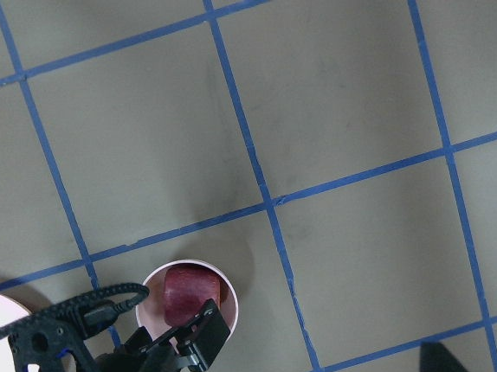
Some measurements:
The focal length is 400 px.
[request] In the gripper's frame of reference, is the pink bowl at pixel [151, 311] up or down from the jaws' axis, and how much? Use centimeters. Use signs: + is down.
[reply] 10.2
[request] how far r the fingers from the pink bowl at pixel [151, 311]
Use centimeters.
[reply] 37.1
